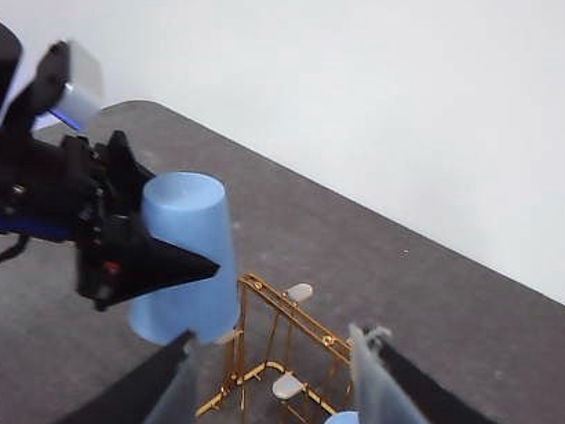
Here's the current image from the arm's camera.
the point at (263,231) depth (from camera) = 911 millimetres
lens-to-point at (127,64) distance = 1191 millimetres
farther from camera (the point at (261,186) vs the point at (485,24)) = the point at (261,186)
